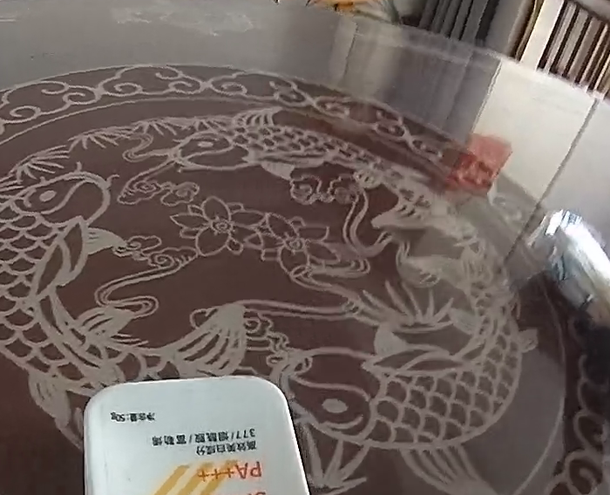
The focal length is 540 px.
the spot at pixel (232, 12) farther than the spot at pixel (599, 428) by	24.0 centimeters
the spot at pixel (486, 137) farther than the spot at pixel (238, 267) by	16.6 centimeters
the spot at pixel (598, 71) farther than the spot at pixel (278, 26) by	159.8 centimeters
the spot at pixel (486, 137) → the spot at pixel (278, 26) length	17.8 centimeters
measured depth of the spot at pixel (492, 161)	30.9 centimeters
